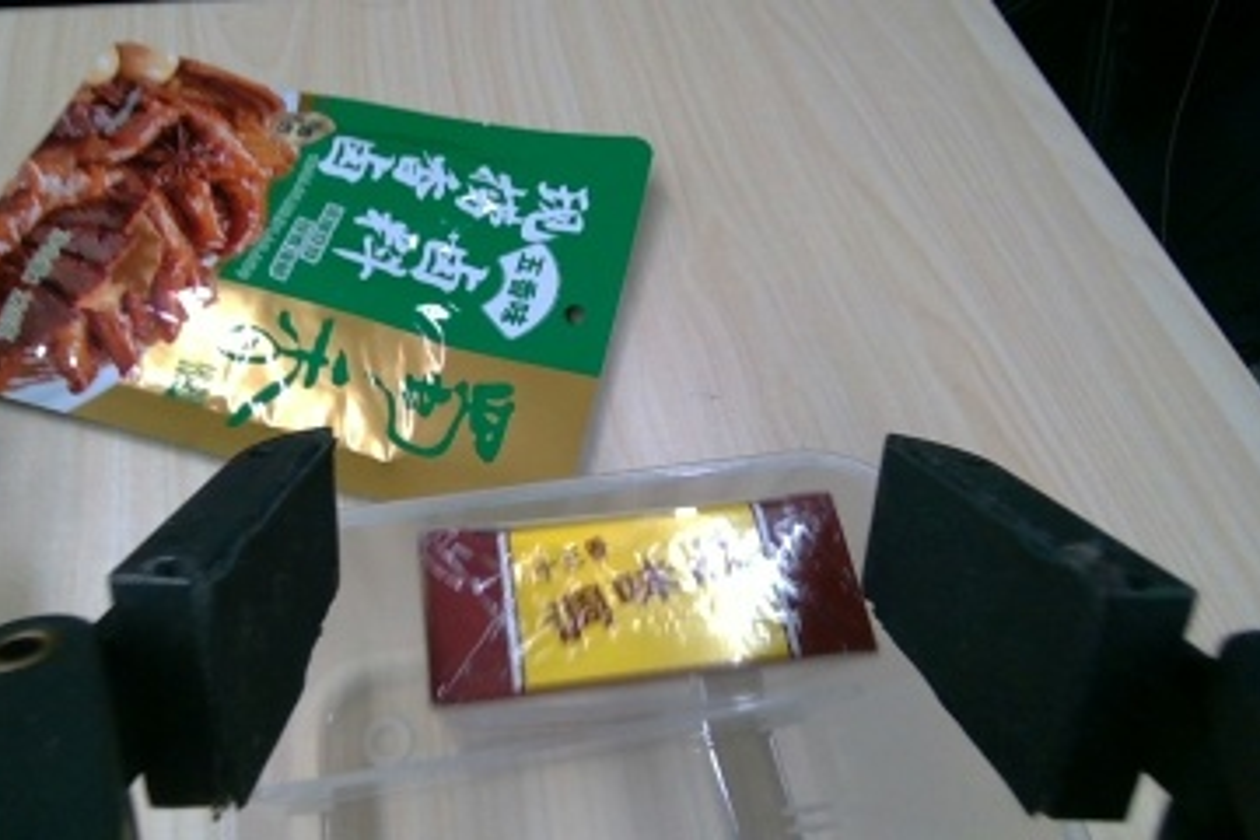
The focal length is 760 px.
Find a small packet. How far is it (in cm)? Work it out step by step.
Position in the image: (582, 603)
Opposite edges: (428, 618), (856, 577)
Apparent size = sqrt((856 - 428)**2 + (618 - 577)**2) = 430 px
Physical size ~ 5.7 cm
Distance = focal length * physical size / apparent size = 760 * 5.7 / 430 = 10.1 cm
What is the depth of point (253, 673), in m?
0.073
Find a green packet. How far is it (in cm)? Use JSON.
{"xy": [257, 260], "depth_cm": 26.1}
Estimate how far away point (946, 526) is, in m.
0.083
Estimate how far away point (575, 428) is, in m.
0.248
